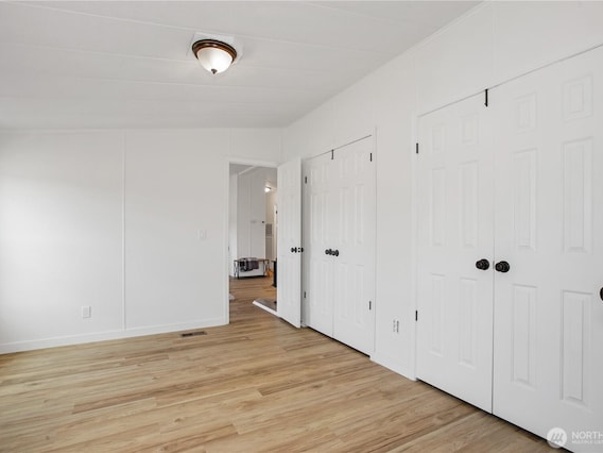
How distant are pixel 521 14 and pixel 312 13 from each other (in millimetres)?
1226

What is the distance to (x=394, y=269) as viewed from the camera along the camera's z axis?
2.92m

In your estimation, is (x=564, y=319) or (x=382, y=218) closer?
(x=564, y=319)

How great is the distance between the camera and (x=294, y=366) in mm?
3061

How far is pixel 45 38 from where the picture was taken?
2.07m

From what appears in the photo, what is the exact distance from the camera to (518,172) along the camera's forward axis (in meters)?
2.00

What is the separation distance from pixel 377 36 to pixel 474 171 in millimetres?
1198

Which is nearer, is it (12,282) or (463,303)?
(463,303)

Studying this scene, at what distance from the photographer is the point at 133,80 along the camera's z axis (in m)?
2.74

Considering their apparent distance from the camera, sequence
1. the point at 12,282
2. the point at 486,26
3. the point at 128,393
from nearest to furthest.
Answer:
1. the point at 486,26
2. the point at 128,393
3. the point at 12,282

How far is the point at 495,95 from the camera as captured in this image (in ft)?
7.03

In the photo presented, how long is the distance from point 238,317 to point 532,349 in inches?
144

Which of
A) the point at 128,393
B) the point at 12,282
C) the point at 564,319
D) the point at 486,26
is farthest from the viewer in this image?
the point at 12,282

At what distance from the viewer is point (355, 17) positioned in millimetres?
2177

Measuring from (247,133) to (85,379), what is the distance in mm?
3274

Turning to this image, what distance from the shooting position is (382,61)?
2.90 meters

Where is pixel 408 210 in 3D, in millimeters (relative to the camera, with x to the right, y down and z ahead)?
(871, -134, 2757)

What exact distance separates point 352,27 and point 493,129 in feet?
3.76

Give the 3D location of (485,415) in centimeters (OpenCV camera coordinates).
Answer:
(119, 122, 218)

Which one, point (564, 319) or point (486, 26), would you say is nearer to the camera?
point (564, 319)

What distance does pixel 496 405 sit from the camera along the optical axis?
2.14 metres

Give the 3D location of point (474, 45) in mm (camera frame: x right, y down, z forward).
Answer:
(1154, -1210, 2257)

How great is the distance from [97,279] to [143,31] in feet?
9.34
